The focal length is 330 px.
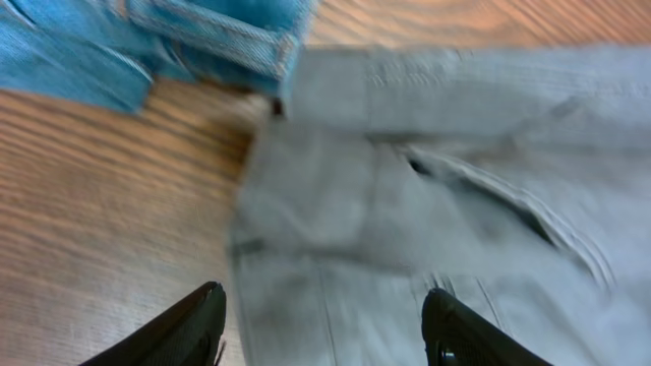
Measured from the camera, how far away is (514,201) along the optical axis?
0.665 feet

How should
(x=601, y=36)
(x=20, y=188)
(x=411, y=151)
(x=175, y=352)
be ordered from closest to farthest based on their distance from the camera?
(x=175, y=352)
(x=20, y=188)
(x=411, y=151)
(x=601, y=36)

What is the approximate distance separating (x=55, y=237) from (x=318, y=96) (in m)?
0.136

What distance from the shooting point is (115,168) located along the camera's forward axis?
14.6cm

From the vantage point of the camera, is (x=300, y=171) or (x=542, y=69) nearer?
(x=300, y=171)

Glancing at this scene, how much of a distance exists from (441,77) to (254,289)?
0.152 meters

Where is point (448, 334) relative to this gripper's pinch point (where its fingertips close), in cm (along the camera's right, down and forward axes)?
(3.0, 0.3, -1.7)

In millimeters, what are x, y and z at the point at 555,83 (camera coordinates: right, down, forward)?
(141, -61, 201)

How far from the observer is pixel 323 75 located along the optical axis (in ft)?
0.539

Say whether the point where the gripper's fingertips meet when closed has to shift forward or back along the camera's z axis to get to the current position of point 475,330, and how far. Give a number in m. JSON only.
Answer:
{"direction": "back", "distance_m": 0.028}

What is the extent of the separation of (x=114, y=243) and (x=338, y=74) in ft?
0.437

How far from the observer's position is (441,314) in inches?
3.25

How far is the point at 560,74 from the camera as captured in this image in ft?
0.660

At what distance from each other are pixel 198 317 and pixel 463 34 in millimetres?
187

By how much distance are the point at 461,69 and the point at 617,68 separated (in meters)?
0.116

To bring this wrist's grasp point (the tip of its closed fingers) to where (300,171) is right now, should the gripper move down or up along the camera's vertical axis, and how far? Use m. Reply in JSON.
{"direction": "up", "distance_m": 0.040}

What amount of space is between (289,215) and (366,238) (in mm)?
45

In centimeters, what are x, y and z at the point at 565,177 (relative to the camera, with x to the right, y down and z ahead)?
(15.6, -0.4, 21.4)

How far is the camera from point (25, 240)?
0.141 meters

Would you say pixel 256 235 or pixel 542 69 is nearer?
pixel 256 235

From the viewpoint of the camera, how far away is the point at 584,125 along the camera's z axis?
212 mm

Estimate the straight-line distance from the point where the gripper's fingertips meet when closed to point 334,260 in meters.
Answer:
0.086

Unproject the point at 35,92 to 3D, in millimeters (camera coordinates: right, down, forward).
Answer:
(-113, -36, 127)

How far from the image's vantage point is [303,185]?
0.560ft

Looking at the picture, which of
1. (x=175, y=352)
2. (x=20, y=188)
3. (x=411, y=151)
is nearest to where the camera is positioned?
(x=175, y=352)

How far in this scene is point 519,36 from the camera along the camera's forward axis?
0.627ft
